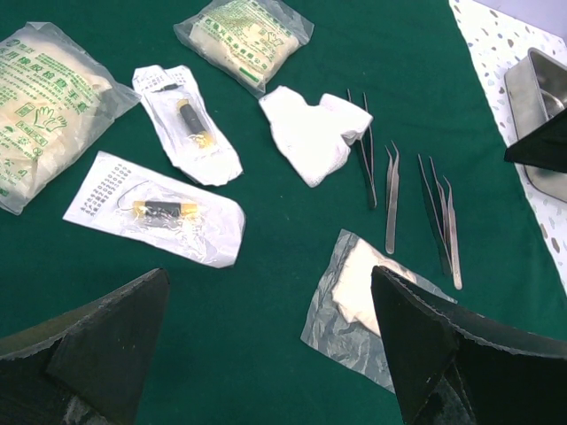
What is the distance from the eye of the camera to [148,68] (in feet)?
0.911

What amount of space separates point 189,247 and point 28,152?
0.112 m

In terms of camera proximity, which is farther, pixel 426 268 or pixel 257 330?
pixel 426 268

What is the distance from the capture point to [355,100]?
1.223ft

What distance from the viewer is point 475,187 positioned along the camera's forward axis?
40.2 centimetres

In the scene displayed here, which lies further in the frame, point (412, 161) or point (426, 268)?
point (412, 161)

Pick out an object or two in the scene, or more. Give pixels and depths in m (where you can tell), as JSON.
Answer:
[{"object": "flat paper-backed packet", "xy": [155, 208], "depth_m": 0.241}, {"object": "clear gauze pouch", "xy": [368, 297]}]

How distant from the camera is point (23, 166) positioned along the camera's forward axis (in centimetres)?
20.3

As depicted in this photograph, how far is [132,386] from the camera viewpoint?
0.365ft

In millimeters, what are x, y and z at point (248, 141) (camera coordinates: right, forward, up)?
(-35, 297, 64)

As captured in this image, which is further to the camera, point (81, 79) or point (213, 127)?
point (213, 127)

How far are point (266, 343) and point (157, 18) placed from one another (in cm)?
29.4

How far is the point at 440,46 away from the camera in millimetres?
489

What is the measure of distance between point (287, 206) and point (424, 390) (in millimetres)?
205

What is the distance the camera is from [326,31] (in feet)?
1.300

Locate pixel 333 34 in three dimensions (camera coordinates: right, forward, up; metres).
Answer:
(0.051, 0.399, 0.211)

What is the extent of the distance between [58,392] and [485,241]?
15.70 inches

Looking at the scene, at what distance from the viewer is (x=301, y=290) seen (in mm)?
265
